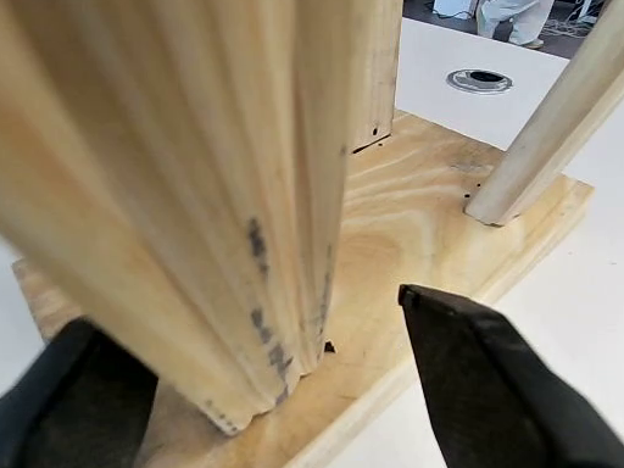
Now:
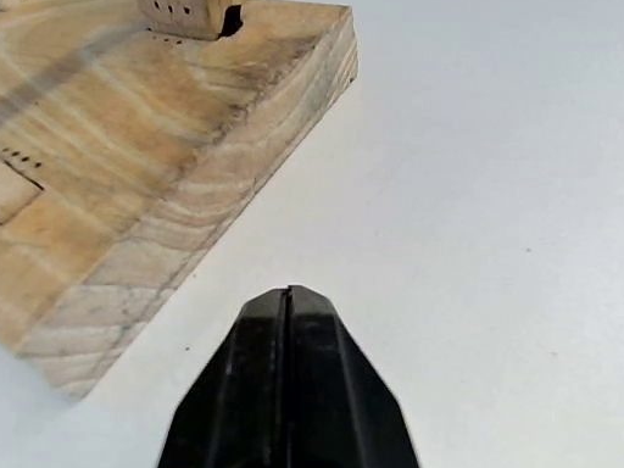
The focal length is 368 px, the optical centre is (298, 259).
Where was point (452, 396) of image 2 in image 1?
out of view
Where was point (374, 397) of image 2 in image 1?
on the gripper
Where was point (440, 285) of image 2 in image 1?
out of view
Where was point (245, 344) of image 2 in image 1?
on the gripper
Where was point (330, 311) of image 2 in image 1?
on the gripper
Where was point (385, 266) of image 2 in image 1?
out of view
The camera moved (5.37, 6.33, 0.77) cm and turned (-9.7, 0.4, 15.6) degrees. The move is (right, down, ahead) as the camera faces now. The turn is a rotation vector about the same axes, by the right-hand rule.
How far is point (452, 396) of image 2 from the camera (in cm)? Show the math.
Same point in image 1: out of view, so can't triangulate
Depth by eye: about 9.1 cm
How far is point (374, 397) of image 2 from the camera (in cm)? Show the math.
Same point in image 1: it moves with the camera, so can't triangulate
Depth by eye: about 6.3 cm
